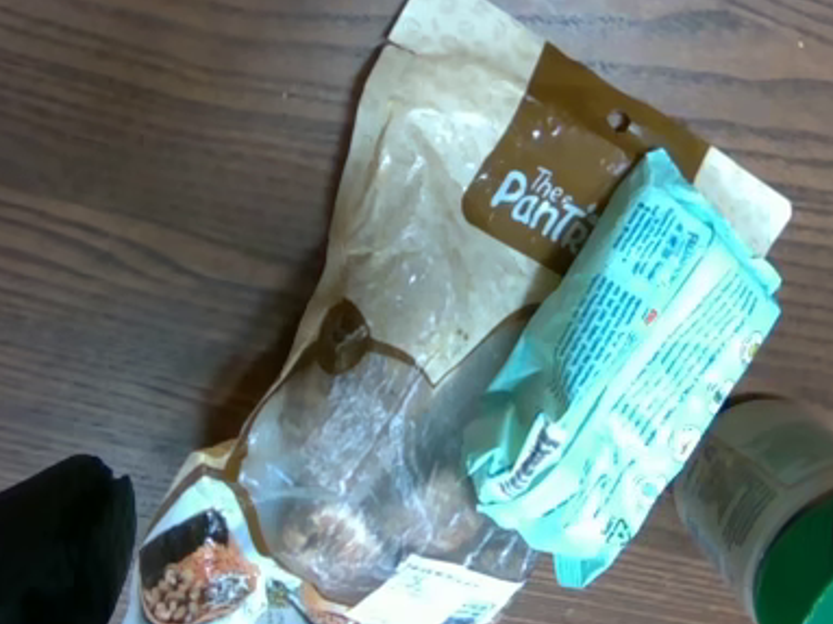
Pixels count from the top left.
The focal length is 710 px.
- Were the teal packet seen at (653, 322) swapped with the brown snack pouch, would the teal packet seen at (653, 322) move toward the right side of the frame?
- No
- Starting at the brown snack pouch and applying the offset to the teal packet seen at (653, 322) twice, on which side of the teal packet seen at (653, 322) do you land, right or left?
- Right
